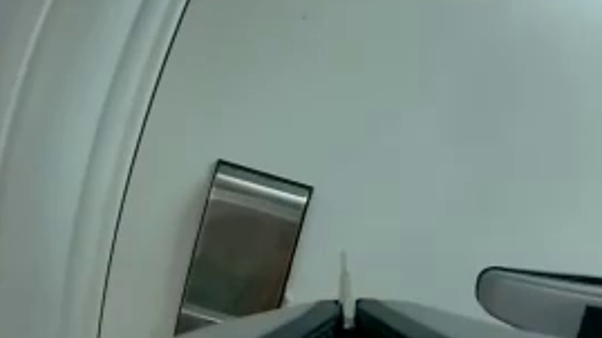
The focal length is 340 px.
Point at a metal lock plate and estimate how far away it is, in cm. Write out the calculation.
Position in the image: (242, 247)
Endpoints: (193, 244), (290, 270)
Apparent size = sqrt((290 - 193)^2 + (270 - 244)^2) = 100 px
Physical size: about 6.9 cm
Depth = focal length * physical size / apparent size = 340 * 6.9 / 100 = 23.5 cm
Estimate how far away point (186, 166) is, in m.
0.226
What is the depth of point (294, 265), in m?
0.233
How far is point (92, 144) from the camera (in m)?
0.210
